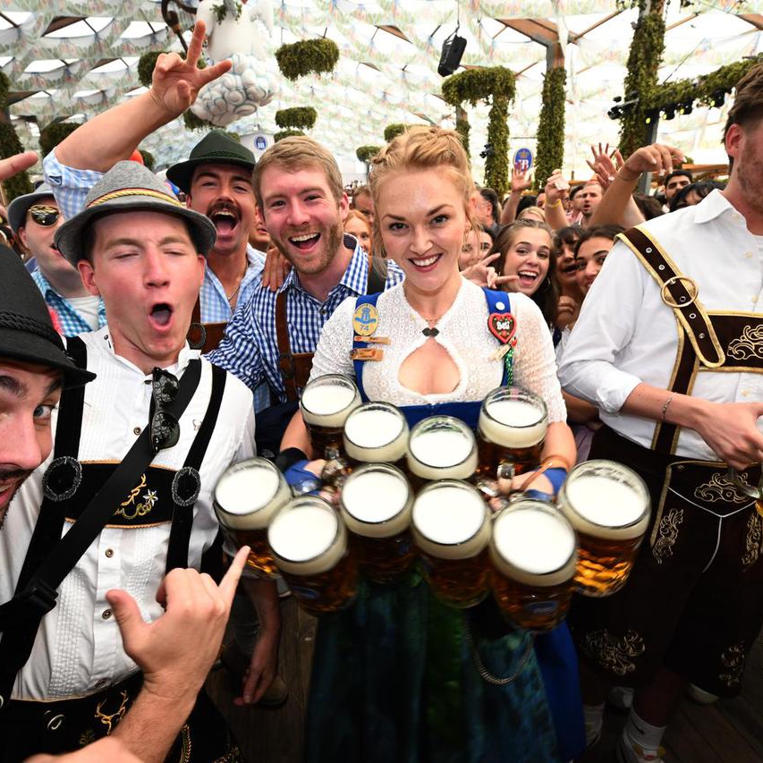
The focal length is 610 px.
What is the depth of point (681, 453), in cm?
112.2
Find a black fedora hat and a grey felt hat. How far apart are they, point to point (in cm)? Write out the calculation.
Black fedora hat: pixel (210, 155), depth: about 162.6 cm
Grey felt hat: pixel (128, 199), depth: about 91.4 cm
Difference in the image plane: about 33.4 cm
Depth difference = 162.6 - 91.4 = 71.2 cm
Straight-line distance = sqrt(difference in the image plane^2 + depth difference^2) = sqrt(33.4^2 + 71.2^2) = 78.6 cm
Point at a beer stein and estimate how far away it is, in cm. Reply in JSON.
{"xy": [604, 522], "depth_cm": 68.8}
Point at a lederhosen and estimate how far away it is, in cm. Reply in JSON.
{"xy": [699, 500], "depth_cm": 112.3}
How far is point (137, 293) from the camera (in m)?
0.93
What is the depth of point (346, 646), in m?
0.86
